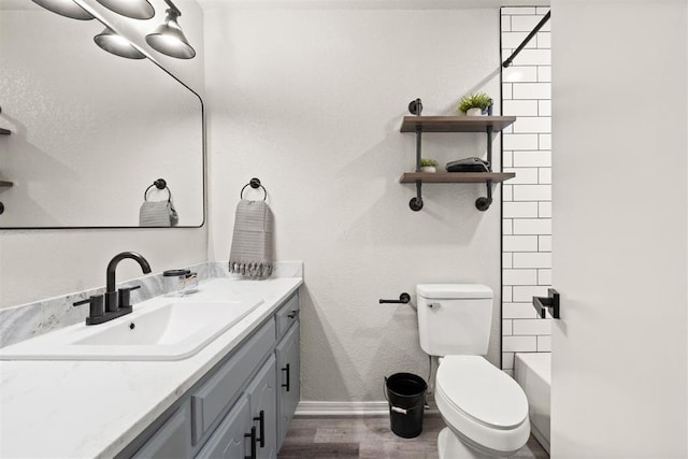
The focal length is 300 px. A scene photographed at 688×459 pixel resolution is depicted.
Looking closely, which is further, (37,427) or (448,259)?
(448,259)

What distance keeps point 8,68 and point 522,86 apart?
2304 mm

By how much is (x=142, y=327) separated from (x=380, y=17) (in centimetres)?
206

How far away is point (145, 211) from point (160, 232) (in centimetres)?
14

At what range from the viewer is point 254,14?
1.87 meters

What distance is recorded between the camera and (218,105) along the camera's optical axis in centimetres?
190

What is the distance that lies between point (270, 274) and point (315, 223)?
1.37 feet

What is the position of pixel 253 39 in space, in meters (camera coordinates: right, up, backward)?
(-0.56, 1.18, -1.88)

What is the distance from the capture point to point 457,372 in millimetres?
1429

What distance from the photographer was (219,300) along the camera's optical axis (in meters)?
1.32

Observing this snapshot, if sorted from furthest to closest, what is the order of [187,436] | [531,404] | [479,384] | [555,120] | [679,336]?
[531,404]
[479,384]
[555,120]
[187,436]
[679,336]

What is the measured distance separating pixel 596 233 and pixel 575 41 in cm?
47

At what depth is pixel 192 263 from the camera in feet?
5.78

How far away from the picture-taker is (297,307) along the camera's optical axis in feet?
5.86

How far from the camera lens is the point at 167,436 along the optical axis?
0.62 metres

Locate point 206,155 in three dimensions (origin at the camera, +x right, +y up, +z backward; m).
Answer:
(-0.86, 0.47, -1.90)

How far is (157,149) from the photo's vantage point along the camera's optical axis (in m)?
1.50

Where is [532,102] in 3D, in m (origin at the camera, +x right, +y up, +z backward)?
(1.14, 0.77, -1.83)

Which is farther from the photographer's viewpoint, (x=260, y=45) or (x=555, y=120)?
(x=260, y=45)

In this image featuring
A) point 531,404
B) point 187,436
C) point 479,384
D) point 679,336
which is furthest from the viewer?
point 531,404

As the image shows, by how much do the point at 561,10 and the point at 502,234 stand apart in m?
1.29

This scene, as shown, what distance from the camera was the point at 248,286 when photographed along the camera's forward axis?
64.8 inches

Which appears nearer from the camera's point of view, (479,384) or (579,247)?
(579,247)
